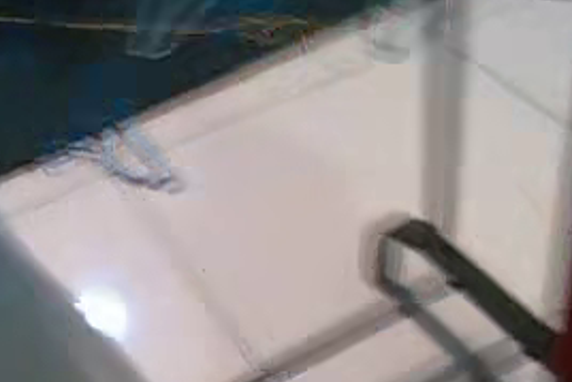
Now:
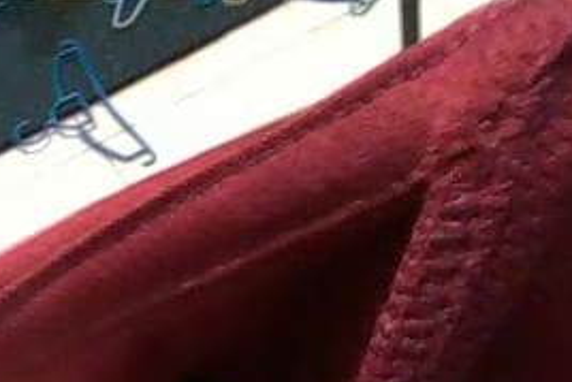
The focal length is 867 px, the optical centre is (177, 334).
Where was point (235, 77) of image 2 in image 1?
[256, 108]
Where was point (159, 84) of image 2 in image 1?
[179, 111]
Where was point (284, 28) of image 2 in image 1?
[306, 64]
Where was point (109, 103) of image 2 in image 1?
[129, 127]
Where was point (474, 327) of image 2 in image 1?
on the gripper
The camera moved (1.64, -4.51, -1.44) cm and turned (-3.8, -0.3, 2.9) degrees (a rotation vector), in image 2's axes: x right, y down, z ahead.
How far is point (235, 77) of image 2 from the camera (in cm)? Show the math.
In image 1: (256, 108)
Lens distortion: small
Corrected for the turn = (256, 108) rotated by (3.8, 0.3, -2.9) degrees = (249, 41)
Disparity in y = 41 - 77 = -36 px
Pixels from centre = 41 - 334 = -293 px
Depth = (focal length × move down - pixels from centre × move ahead) / disparity = (867 × (-4.51) - (-293) × (-1.44)) / (-36) = (-3910.17 - 421.92) / (-36) = -4332.09 / (-36) = 120.3 cm
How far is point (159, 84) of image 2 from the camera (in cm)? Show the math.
In image 1: (179, 111)
Lens distortion: small
Corrected for the turn = (179, 111) rotated by (3.8, 0.3, -2.9) degrees = (171, 49)
Disparity in y = 49 - 84 = -35 px
Pixels from centre = 49 - 334 = -285 px
Depth = (focal length × move down - pixels from centre × move ahead) / disparity = (867 × (-4.51) - (-285) × (-1.44)) / (-35) = (-3910.17 - 410.4) / (-35) = -4320.57 / (-35) = 123.4 cm
